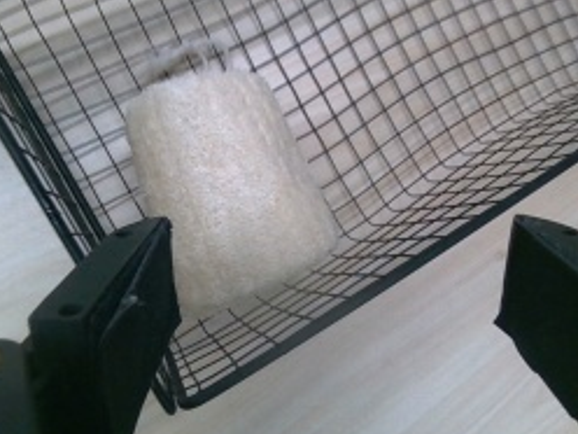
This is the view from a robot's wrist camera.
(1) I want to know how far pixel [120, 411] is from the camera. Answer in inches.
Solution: 2.9 in.
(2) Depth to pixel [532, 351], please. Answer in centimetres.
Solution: 9.0 cm.
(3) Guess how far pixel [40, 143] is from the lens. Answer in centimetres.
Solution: 20.3 cm.
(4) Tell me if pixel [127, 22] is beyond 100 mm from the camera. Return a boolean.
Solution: True
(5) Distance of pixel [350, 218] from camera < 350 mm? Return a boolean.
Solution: True
